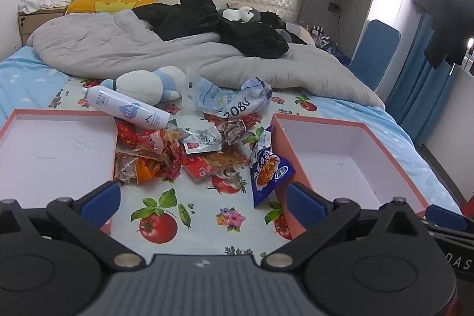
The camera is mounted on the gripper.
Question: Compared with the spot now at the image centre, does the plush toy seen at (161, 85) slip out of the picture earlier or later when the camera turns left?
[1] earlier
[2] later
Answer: [2]

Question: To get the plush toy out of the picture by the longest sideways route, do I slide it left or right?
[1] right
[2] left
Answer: [1]

